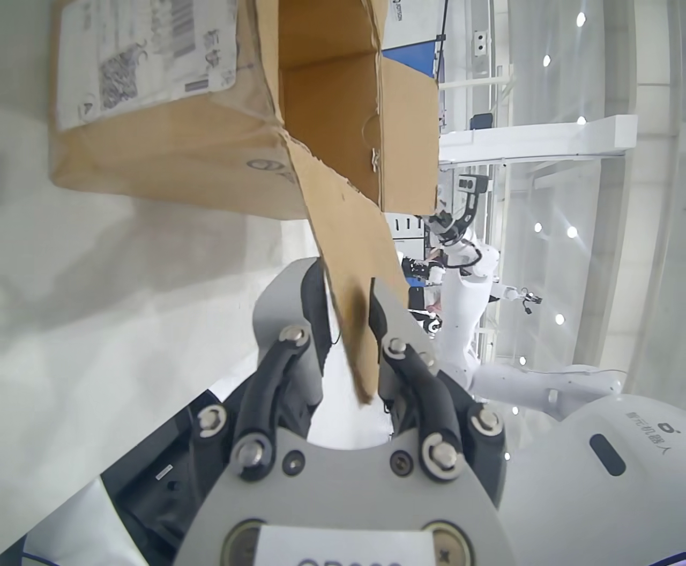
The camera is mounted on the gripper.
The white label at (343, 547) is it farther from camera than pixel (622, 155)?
No
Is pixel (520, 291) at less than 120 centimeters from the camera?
No
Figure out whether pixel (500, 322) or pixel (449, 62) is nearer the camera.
Pixel (449, 62)
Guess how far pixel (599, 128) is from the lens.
378 centimeters
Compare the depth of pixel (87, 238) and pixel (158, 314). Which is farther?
Pixel (158, 314)
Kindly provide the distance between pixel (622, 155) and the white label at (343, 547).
625 centimeters
